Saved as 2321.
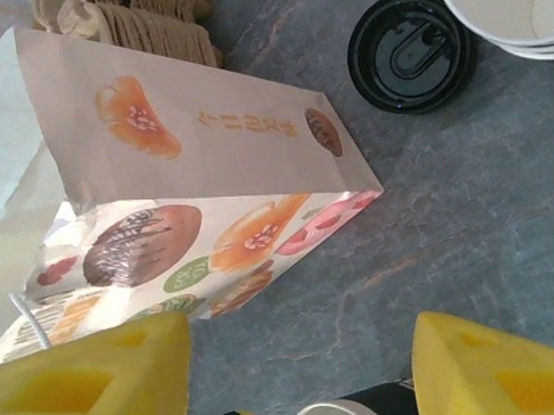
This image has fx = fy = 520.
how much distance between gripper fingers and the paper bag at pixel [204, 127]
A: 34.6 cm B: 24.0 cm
B
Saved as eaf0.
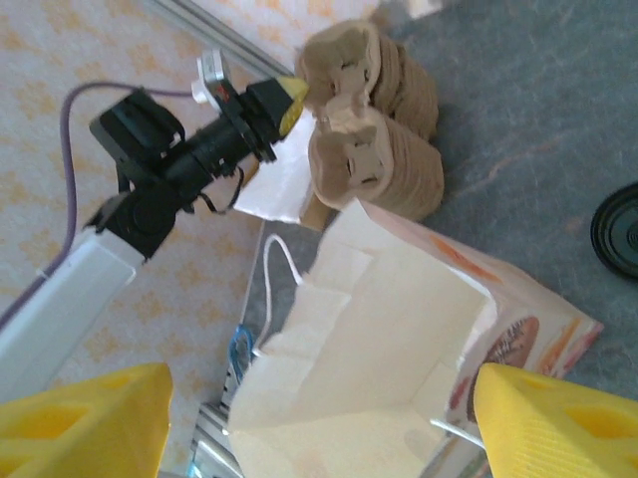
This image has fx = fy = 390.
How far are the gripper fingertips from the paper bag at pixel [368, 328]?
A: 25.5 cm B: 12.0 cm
A
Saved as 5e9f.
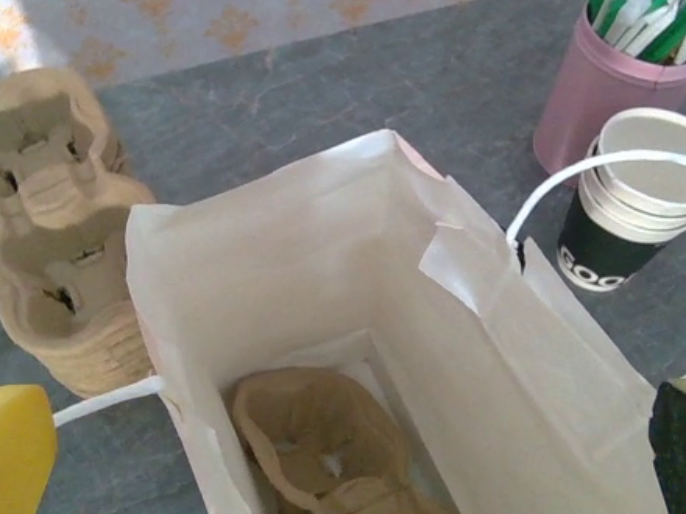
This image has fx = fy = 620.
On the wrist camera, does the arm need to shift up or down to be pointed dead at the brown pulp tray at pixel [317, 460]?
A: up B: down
B
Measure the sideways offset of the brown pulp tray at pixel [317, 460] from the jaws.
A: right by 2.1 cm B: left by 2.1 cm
B
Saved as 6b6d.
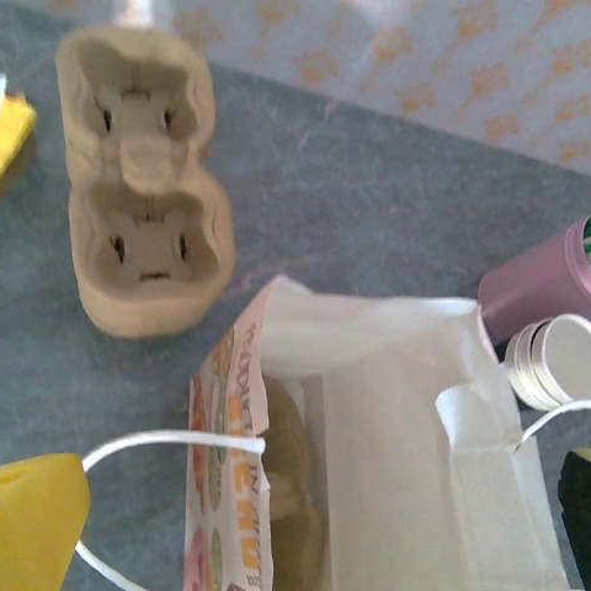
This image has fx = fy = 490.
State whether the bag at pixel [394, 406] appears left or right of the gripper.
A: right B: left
A
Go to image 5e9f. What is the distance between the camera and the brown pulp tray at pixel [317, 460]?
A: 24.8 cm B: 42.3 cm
B
